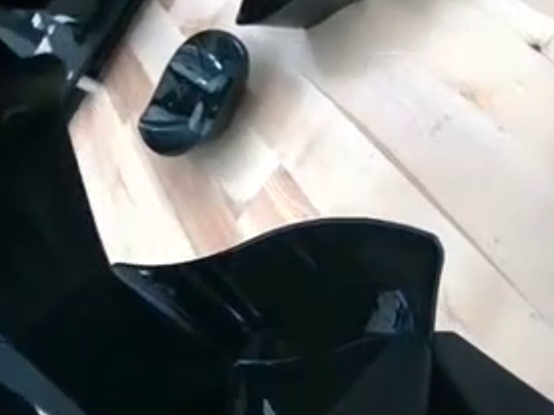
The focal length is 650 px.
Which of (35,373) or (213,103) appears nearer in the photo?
(35,373)

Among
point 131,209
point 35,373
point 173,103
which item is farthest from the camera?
point 131,209

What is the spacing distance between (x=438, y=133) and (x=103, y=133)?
358 mm

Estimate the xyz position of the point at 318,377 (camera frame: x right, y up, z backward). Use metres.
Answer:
(0.009, -0.035, -0.133)

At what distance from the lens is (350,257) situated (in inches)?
5.17

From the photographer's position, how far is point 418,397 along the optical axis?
3.01 inches

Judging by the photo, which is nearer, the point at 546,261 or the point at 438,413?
the point at 438,413

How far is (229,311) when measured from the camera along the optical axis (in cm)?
14.1

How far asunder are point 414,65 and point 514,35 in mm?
54

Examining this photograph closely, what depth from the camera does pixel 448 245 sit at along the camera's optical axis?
0.262m

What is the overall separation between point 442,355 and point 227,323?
0.202ft

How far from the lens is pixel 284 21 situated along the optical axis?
15.14 inches

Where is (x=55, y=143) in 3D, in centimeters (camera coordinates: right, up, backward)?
(-4.8, 1.4, -15.3)

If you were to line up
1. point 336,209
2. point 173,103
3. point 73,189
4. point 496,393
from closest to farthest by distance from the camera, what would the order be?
point 496,393 → point 73,189 → point 336,209 → point 173,103

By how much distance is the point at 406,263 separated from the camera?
0.128 m

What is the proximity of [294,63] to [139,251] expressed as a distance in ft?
0.551

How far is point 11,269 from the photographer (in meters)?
0.136

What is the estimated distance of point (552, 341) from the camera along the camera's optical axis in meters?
0.213

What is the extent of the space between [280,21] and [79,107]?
1.006 feet

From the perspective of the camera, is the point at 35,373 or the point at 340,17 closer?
the point at 35,373

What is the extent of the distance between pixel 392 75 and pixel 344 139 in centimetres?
4.0

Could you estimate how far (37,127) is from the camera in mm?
150

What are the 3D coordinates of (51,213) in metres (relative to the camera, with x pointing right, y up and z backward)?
(-0.047, -0.002, -0.147)
